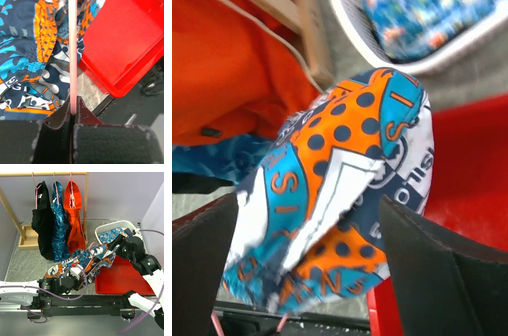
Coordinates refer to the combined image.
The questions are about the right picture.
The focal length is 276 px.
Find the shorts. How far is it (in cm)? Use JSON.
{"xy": [338, 175], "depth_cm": 18.1}
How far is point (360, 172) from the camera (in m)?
0.18
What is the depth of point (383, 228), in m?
0.14
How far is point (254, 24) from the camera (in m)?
0.44
